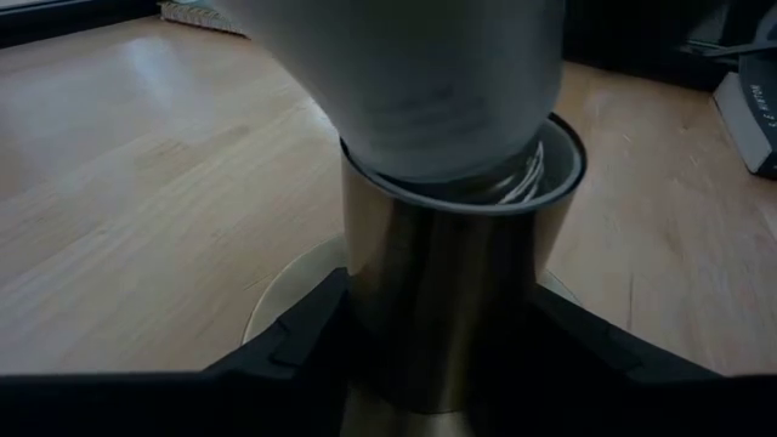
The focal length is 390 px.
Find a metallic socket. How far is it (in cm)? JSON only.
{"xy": [449, 256], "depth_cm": 6.2}
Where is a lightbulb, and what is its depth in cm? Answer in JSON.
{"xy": [427, 73], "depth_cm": 4.9}
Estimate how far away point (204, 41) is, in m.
0.291
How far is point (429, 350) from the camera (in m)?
0.077
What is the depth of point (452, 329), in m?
0.073
